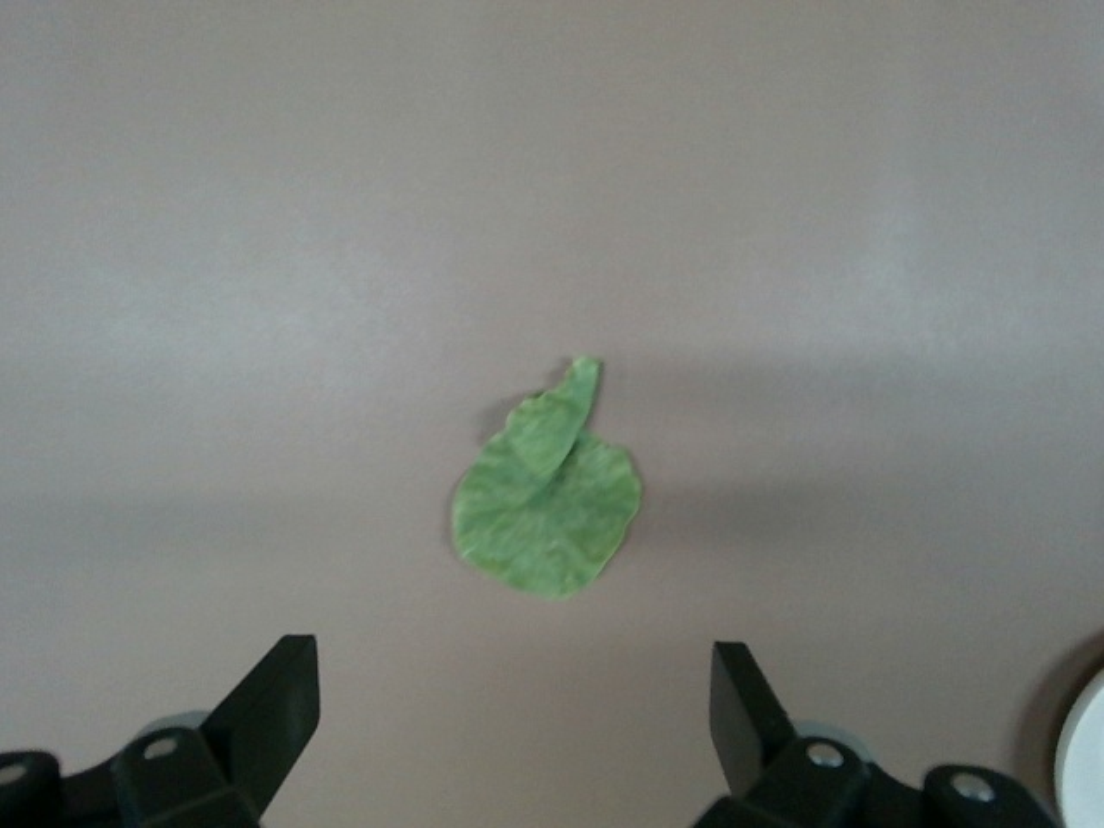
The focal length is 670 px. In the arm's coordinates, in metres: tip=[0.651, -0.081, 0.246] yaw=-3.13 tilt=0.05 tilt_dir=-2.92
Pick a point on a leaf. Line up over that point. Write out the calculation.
Leaf: at (545, 501)
Where the gripper would land: (522, 494)
Offset right in the image ≈ 0.014 m
Offset up in the image ≈ -0.005 m
Image right, in the arm's axes = (cos(yaw), sin(yaw)) = (cos(-3.13), sin(-3.13)) = (-1.000, -0.012)
Image up, in the arm's axes = (-sin(yaw), cos(yaw)) = (0.012, -1.000)
Move = offset right × image right + offset up × image up = 0.014 × (-1.000, -0.012) + (-0.005) × (0.012, -1.000) = (-0.014, 0.005) m
New position = tip + move = (0.651, -0.081) + (-0.014, 0.005) = (0.637, -0.076) m
Distance to move = √((-0.014)² + 0.005²) = 0.015 m
Lined up already (within 0.02 m)? 0.015 < 0.02, so yes
